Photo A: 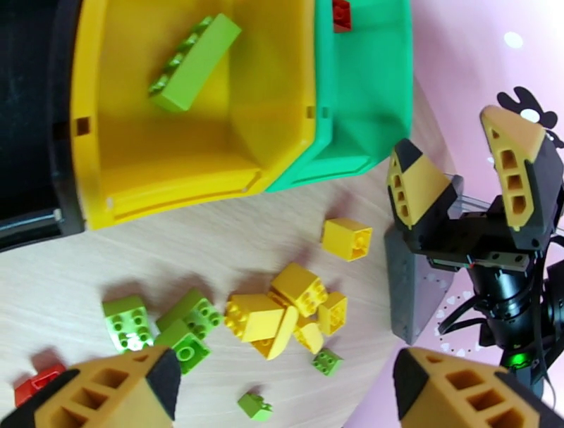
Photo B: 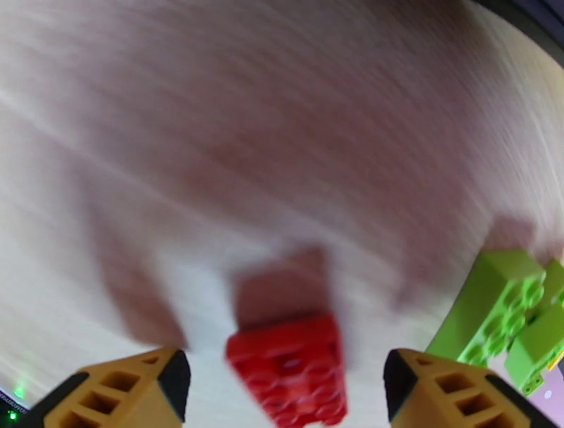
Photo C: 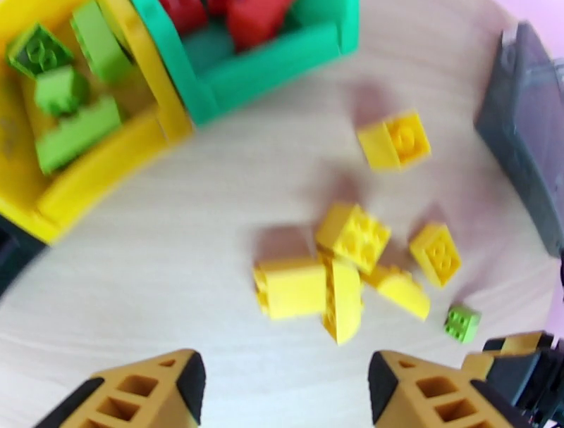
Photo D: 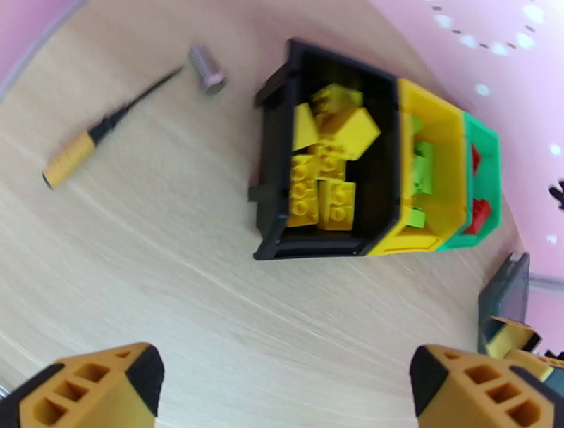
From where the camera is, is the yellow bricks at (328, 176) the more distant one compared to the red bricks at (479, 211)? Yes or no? No.
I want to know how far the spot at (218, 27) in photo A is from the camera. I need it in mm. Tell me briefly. Looks like 144 mm.
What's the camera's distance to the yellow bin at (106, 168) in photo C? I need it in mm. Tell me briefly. Approximately 138 mm.
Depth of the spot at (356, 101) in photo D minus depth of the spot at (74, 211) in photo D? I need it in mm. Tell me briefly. by 72 mm
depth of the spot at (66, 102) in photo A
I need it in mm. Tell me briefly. The depth is 77 mm.
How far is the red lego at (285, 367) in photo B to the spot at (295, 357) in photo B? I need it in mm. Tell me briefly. Close to 4 mm.
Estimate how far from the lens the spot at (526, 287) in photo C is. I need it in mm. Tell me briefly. The camera is 304 mm from the spot at (526, 287) in photo C.
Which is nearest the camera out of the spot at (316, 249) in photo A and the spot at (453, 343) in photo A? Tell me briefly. The spot at (316, 249) in photo A is nearer.
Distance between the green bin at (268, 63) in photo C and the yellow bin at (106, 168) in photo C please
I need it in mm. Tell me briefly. Just about 108 mm.
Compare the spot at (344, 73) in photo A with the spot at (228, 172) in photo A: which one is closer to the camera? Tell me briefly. The spot at (228, 172) in photo A, it seems.
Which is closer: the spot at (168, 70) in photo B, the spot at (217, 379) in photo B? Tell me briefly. That's the spot at (168, 70) in photo B.
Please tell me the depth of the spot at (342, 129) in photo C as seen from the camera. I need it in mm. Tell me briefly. The depth is 209 mm.
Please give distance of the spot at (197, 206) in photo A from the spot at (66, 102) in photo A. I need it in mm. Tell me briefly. 140 mm
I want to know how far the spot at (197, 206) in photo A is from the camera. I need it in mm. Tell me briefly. Roughly 212 mm from the viewpoint.
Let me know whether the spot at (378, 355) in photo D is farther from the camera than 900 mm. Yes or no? No.
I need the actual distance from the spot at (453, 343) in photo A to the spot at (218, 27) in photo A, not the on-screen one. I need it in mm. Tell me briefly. My estimate is 782 mm.
